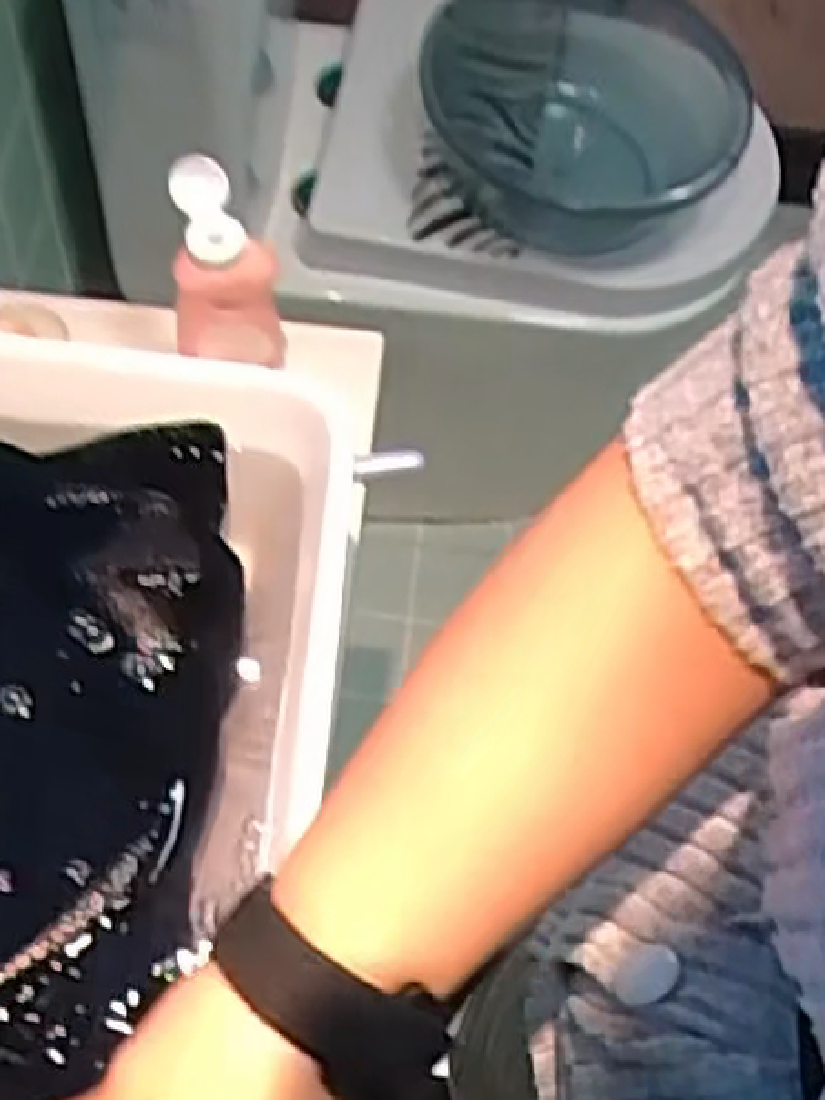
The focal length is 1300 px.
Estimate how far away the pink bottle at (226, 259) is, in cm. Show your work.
Endpoints: (217, 161), (230, 362)
Actual size ≈ 10.2 cm
Size in the image = √((230 − 217)² + (362 − 161)²) = 201 px
Depth = focal length × actual size ÷ size in the image = 1300 × 10.2 ÷ 201 = 66.0 cm
